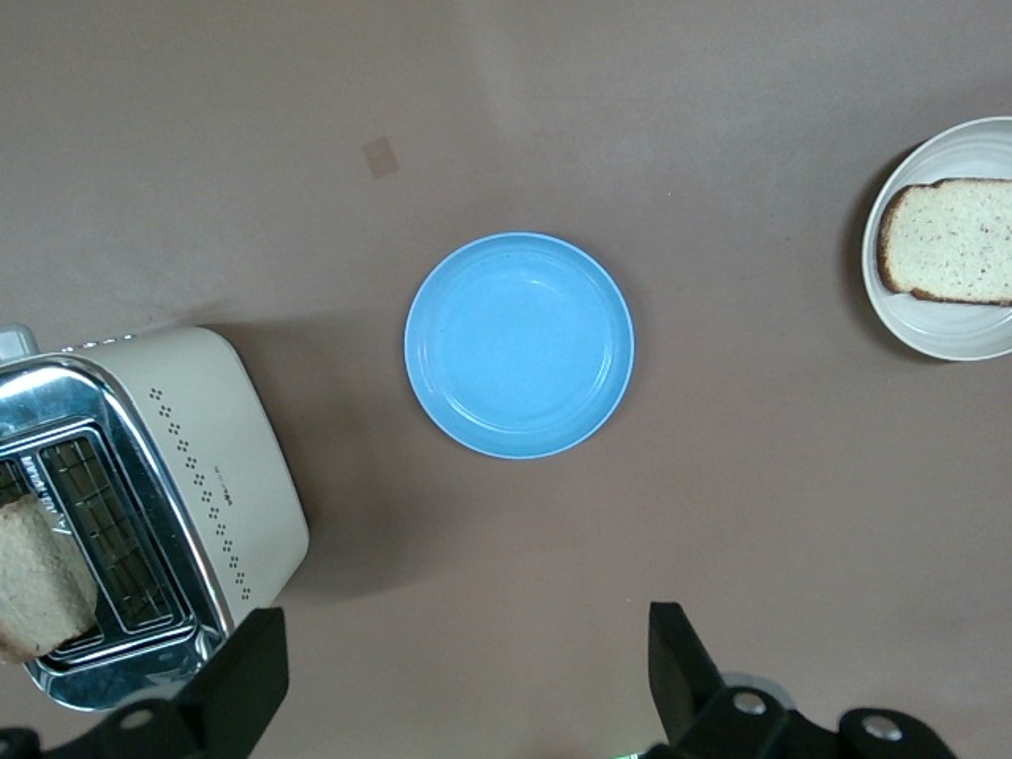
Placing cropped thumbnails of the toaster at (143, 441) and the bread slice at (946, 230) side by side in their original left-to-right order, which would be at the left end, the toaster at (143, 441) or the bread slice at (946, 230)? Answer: the toaster
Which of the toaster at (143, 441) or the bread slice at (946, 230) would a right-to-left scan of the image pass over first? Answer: the bread slice
